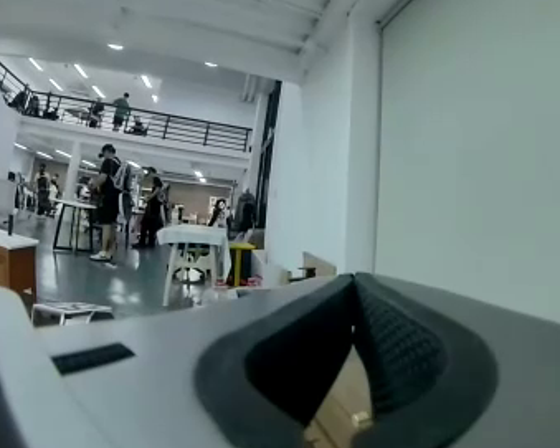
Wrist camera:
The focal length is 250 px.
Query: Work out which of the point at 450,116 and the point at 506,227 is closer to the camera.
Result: the point at 506,227
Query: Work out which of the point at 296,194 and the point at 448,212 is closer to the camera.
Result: the point at 448,212
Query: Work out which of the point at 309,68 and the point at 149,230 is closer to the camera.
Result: the point at 309,68
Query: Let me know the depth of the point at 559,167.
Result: 40.0 cm
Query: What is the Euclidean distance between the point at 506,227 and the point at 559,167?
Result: 25.1 cm
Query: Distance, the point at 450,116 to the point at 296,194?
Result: 158.2 cm
